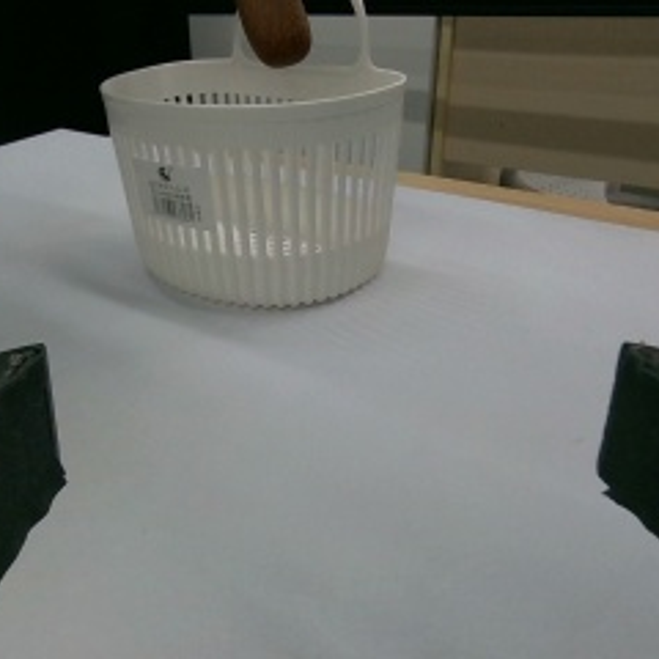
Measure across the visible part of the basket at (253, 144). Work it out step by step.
Real size ≈ 14.1 cm
Edge pixels: (126, 201), (396, 137)
Apparent size = √((396 − 126)² + (201 − 137)²) = 277 px
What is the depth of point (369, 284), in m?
0.327
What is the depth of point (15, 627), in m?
0.163
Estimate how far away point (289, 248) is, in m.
0.285
